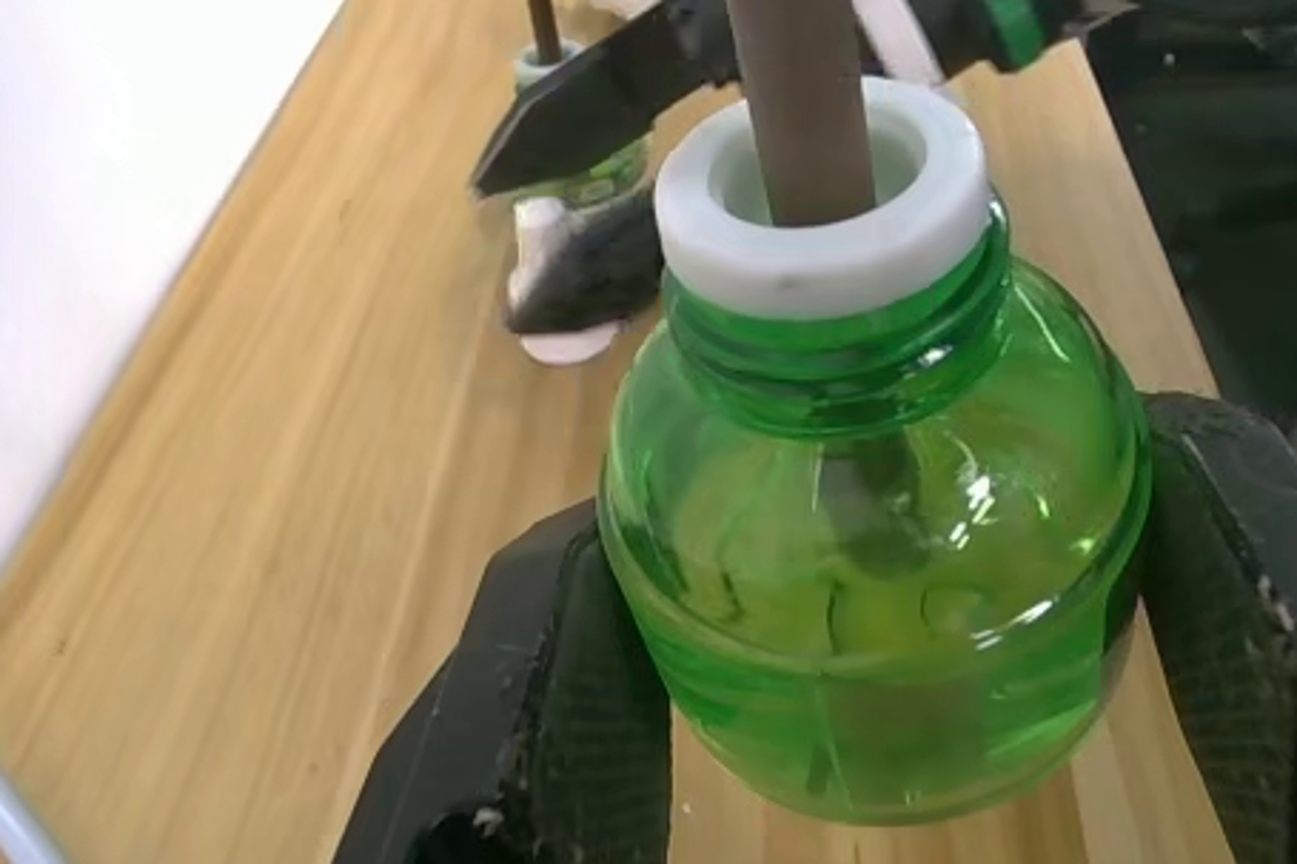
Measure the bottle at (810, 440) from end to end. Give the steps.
Physical size ≈ 4.0 cm
Endpoints: (619, 405), (1146, 504)
Apparent size = √((1146 - 619)² + (504 - 405)²) = 536 px
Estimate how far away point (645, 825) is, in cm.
8.1
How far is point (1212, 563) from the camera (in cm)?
7.5
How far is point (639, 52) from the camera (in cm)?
28.1
